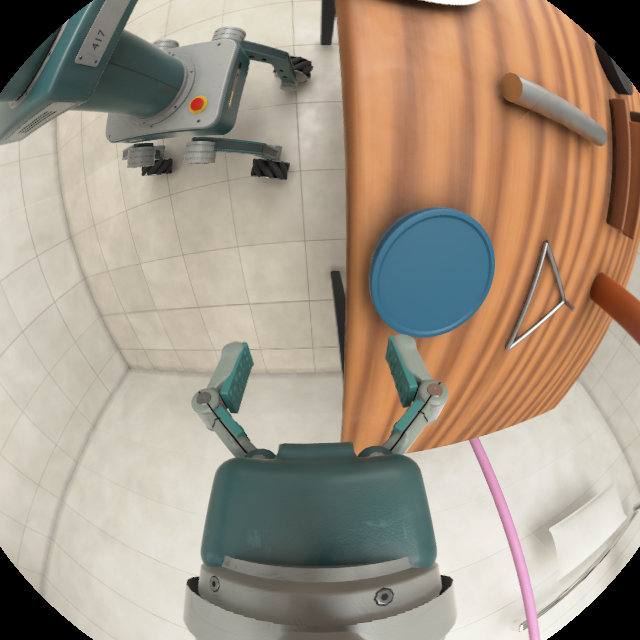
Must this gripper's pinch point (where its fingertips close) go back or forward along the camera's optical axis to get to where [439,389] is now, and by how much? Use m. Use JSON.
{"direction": "back", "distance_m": 0.038}

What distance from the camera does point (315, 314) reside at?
46.74 inches

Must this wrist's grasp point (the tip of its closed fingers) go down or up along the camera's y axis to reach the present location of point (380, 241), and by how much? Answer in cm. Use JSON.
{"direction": "up", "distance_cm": 7.9}

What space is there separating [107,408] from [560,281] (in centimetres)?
213.3

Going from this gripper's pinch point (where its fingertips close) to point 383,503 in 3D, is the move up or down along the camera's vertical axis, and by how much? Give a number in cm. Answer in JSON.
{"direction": "down", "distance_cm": 2.7}

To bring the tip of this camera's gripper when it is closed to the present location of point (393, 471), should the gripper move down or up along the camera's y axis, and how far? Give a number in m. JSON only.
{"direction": "down", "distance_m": 0.022}

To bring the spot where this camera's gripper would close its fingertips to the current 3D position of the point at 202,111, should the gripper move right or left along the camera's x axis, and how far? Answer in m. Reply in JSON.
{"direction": "left", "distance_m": 0.260}

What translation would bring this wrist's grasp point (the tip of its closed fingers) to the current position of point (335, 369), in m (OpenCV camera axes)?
(0.095, 0.286, 1.293)

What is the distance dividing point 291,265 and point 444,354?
2.850ft

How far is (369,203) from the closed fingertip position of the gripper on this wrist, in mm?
130

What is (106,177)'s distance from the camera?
693mm

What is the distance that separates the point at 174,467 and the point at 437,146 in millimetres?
1408

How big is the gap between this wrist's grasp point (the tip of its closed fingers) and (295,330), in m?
1.131

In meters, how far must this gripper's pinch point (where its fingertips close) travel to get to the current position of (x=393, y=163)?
0.156

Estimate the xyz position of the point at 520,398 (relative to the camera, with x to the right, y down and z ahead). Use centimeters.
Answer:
(43.1, 16.9, 35.9)

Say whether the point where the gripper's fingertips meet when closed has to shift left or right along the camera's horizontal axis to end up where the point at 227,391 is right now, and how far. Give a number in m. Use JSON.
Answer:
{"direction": "left", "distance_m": 0.037}

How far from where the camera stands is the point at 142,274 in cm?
102.3

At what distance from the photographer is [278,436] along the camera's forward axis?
1.062m

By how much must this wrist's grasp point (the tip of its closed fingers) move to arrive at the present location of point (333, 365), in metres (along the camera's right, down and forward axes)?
(0.082, 0.257, 1.273)

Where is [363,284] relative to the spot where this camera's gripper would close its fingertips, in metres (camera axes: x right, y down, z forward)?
(0.042, -0.048, 0.097)
